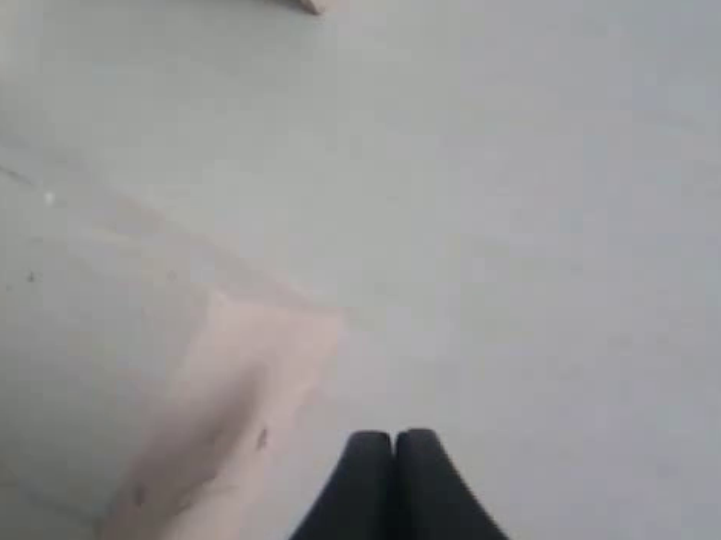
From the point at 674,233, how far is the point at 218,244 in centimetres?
11.5

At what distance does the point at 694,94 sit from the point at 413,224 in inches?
2.92

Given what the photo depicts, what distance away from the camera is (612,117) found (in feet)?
0.60

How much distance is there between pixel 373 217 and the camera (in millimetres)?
195

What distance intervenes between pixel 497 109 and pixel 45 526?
0.14 metres

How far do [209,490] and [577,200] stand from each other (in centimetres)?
10.8

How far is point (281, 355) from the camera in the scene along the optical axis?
0.17 m

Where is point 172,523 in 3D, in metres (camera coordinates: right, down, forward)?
(-0.035, 0.048, 0.144)

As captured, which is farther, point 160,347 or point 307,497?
point 307,497

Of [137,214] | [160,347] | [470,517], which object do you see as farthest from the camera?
[137,214]

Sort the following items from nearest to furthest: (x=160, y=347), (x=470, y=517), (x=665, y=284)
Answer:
(x=470, y=517) < (x=160, y=347) < (x=665, y=284)

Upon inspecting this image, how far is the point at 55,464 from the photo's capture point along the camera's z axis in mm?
120

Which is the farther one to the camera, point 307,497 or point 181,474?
point 307,497

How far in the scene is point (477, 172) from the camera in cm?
19.0

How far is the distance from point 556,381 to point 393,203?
0.06 meters

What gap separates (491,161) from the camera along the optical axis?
190 mm

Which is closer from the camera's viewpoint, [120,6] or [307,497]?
[307,497]

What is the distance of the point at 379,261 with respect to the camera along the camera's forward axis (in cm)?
19.3

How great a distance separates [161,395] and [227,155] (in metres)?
0.10

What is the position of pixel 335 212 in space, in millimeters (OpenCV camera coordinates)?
(-7, -15, 197)

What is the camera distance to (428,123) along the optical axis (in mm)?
195

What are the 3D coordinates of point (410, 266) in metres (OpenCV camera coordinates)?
(0.013, -0.001, 0.191)

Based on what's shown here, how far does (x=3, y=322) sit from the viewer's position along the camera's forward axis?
12.4 centimetres
